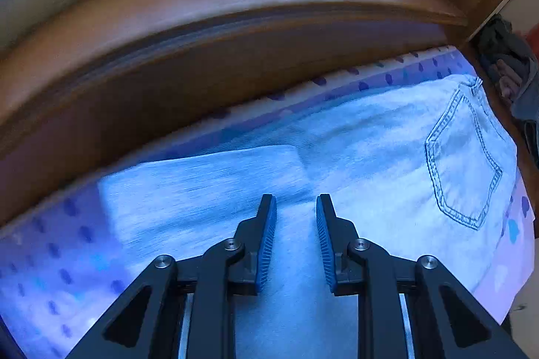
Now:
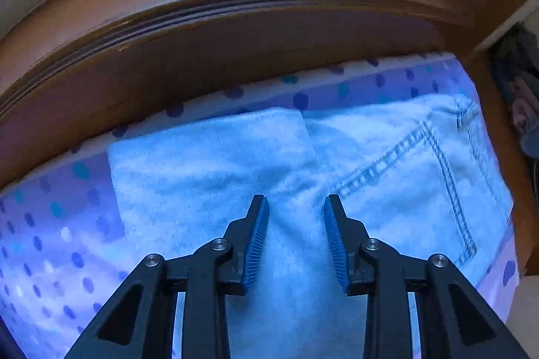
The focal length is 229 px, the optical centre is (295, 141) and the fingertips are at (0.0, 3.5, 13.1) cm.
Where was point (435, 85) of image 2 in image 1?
[438, 73]
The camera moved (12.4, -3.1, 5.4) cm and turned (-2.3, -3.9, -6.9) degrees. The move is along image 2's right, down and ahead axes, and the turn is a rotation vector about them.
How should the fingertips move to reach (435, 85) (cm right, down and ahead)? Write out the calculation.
In image 1: (438, 73)
Lens distortion: too large to triangulate
Estimated depth ≈ 21.8 cm
Right of the camera ≈ 15.8 cm
Down from the camera ≈ -6.4 cm
Offset = (right, down, depth) - fingertips = (15.8, -6.4, 21.8) - (0.0, 3.5, 13.1) = (15.8, -9.9, 8.7) cm
Would the fingertips close on that exact spot? no
